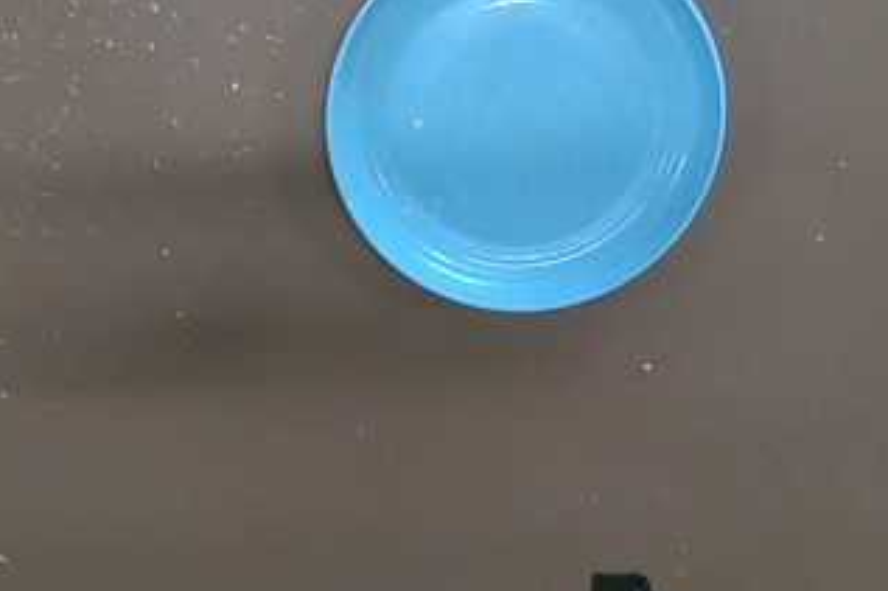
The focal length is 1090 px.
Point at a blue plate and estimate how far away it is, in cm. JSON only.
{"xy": [530, 82], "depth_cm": 54.9}
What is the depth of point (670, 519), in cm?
61.3
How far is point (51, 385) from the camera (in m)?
0.596
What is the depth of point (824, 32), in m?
0.552
